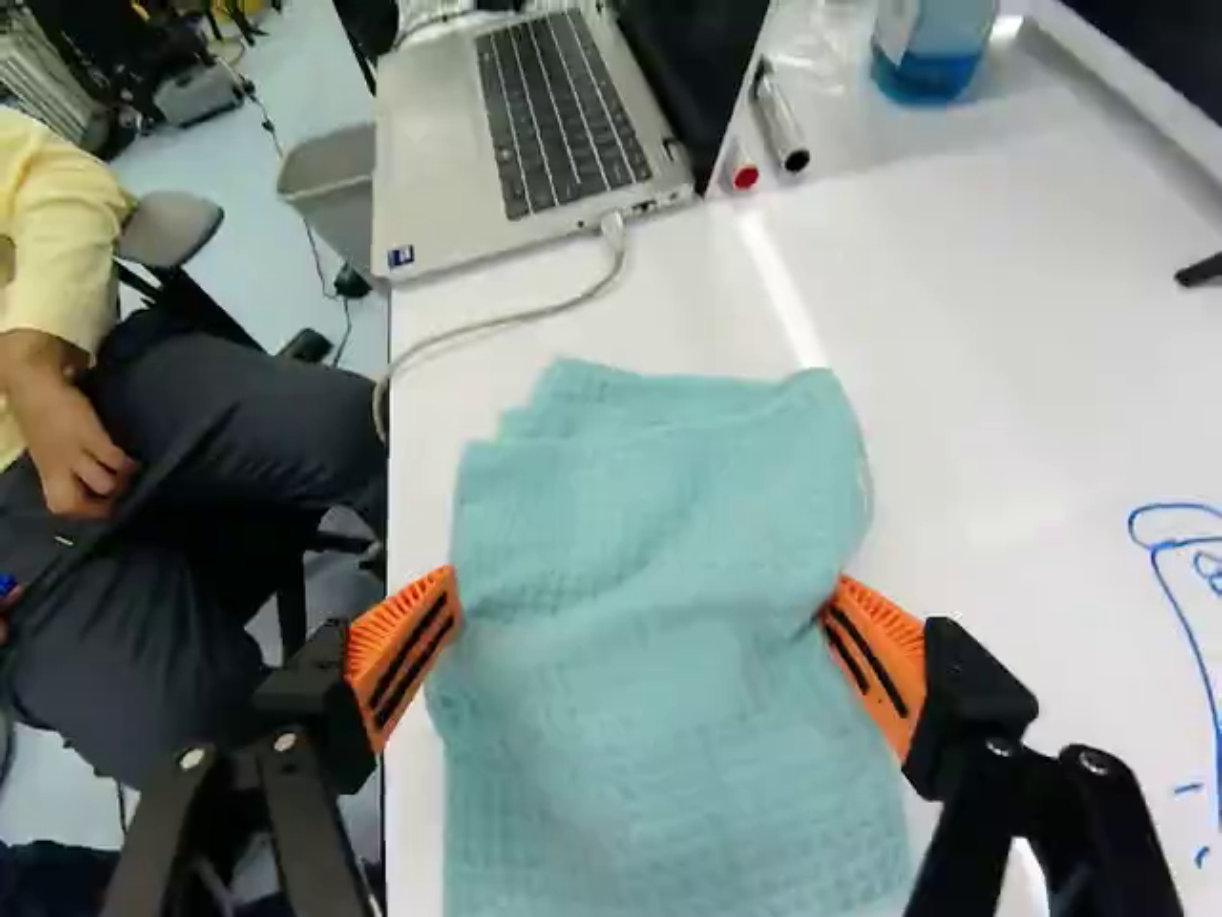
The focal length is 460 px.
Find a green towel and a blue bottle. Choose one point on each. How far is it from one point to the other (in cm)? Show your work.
Green towel: at (663, 753), depth: about 15.6 cm
Blue bottle: at (930, 42), depth: about 28.9 cm
Offset across the image: about 42.1 cm
Depth offset = 28.9 - 15.6 = 13.3 cm
Distance = sqrt(offset across the image^2 + depth offset^2) = sqrt(42.1^2 + 13.3^2) = 44.2 cm
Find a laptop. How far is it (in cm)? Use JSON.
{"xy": [531, 125], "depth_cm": 35.5}
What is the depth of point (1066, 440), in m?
0.21
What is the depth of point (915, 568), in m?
0.20
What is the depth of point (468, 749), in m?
0.17
